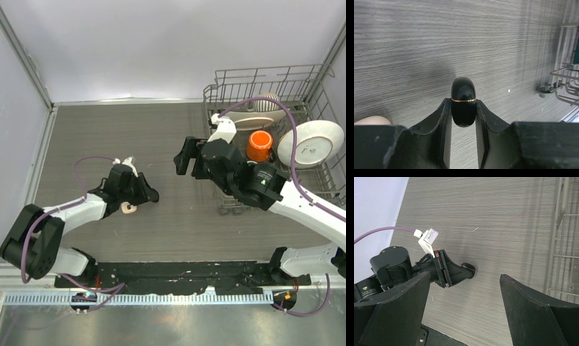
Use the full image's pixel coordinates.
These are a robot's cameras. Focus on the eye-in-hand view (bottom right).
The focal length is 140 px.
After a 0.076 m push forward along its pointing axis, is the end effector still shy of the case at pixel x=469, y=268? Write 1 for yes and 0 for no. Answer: 1
